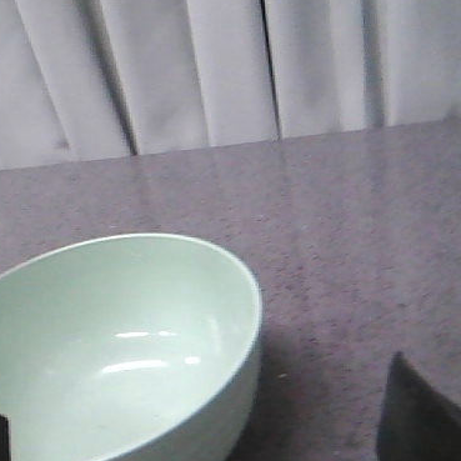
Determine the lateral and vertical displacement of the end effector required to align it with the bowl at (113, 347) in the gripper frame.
left 5.1 cm, down 14.0 cm
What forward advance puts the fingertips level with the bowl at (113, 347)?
28.6 cm
